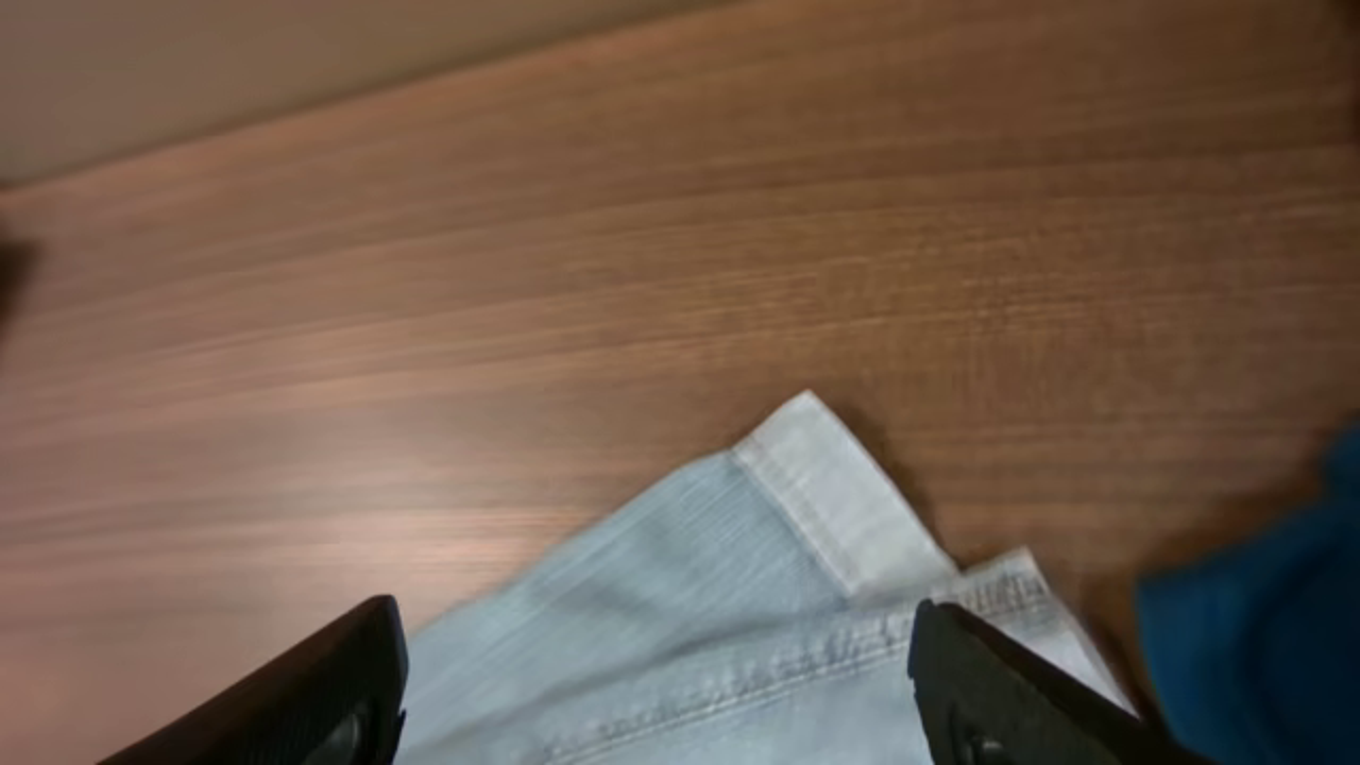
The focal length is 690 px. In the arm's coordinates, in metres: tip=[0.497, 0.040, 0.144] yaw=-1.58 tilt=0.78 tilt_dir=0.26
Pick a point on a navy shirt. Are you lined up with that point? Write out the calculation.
Navy shirt: at (1276, 606)
Going straight down, the gripper lands at: (791, 616)
Error right in the picture ≈ 0.130 m
Error up in the picture ≈ 0.003 m
Picture right, in the arm's axes = (cos(yaw), sin(yaw)) = (cos(-1.58), sin(-1.58)) = (-0.009, -1.000)
Picture up, in the arm's axes = (-sin(yaw), cos(yaw)) = (1.000, -0.009)
Move = error right * picture right + error up * picture up = 0.130 * (-0.009, -1.000) + 0.003 * (1.000, -0.009) = (0.002, -0.130) m
New position = tip + move = (0.497, 0.040) + (0.002, -0.130) = (0.499, -0.090) m
Length of the move = sqrt(0.002^2 + (-0.130)^2) = 0.130 m
Lined up (within 0.02 m)? 0.130 >= 0.02, so no
